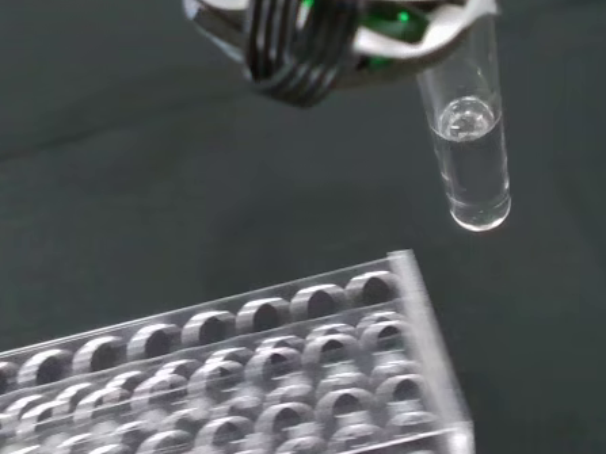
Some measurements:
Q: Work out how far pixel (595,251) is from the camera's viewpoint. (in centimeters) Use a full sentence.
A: Pixel (595,251) is at a depth of 41.9 centimeters.
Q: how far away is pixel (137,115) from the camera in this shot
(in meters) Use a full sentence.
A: Seen from the camera, pixel (137,115) lies at a depth of 0.531 meters.
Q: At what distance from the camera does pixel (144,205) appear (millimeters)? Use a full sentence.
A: The range from the camera to pixel (144,205) is 486 millimeters.
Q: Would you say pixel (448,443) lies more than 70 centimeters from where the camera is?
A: No
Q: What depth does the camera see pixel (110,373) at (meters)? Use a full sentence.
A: Pixel (110,373) lies at roughly 0.410 meters from the camera.
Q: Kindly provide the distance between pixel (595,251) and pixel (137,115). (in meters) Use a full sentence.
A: The straight-line distance between pixel (595,251) and pixel (137,115) is 0.289 meters.
